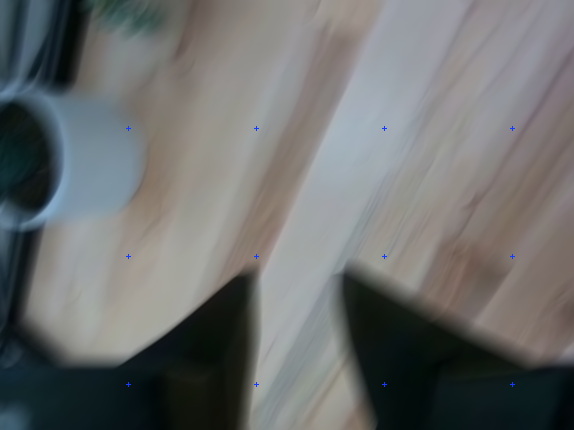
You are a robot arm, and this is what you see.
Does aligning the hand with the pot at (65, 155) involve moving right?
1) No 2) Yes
1)
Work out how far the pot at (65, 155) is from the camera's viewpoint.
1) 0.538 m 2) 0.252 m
2)
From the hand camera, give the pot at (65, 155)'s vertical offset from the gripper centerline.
Up: 0.008 m.
